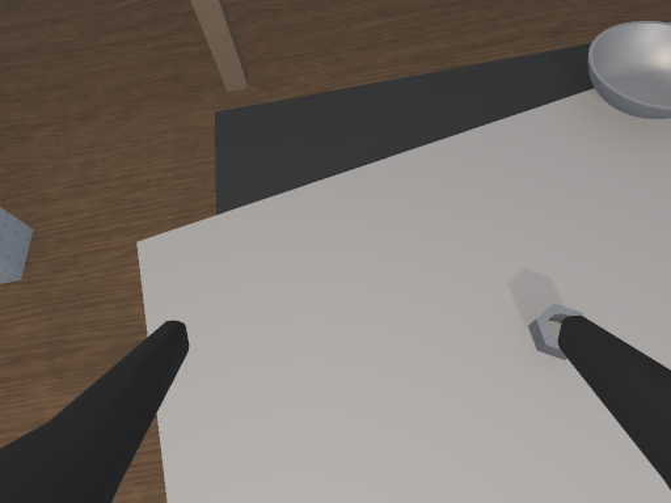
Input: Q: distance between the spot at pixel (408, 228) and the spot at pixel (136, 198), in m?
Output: The distance is about 1.296 m.
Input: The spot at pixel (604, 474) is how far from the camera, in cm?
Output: Looks like 19.7 cm.
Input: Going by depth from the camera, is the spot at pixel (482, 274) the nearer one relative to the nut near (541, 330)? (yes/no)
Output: no
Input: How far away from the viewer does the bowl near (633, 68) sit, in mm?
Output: Roughly 316 mm from the viewpoint.
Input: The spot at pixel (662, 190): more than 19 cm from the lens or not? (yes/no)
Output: yes
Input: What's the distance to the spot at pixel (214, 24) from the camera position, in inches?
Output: Around 51.3 in.
